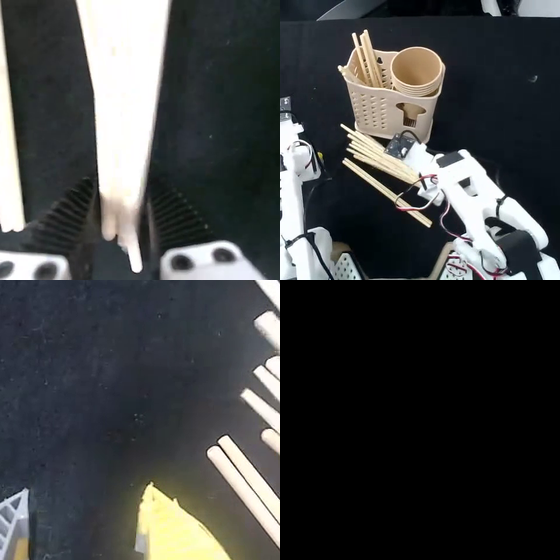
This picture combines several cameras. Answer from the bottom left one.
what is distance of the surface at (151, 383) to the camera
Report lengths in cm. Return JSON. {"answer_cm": 18}
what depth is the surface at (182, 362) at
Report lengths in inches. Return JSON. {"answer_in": 7}
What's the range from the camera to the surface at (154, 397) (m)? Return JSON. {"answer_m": 0.18}
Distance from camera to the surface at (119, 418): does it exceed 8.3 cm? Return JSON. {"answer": true}
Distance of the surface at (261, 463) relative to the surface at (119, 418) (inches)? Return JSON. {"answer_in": 2}
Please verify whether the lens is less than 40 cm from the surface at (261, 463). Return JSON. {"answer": true}
